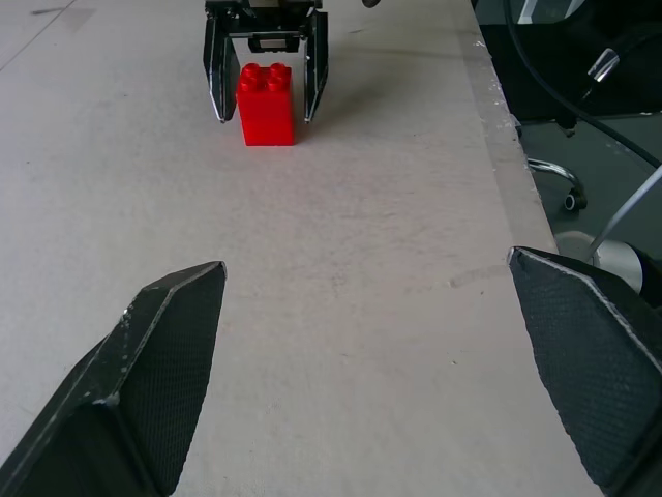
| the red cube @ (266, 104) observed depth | 24.0 cm |
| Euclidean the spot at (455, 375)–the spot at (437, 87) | 21.6 cm |
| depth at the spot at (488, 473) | 15.1 cm |
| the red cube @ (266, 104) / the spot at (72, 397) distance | 21.2 cm |
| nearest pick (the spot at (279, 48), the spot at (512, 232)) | The spot at (512, 232) |
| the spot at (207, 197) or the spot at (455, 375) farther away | The spot at (207, 197) |
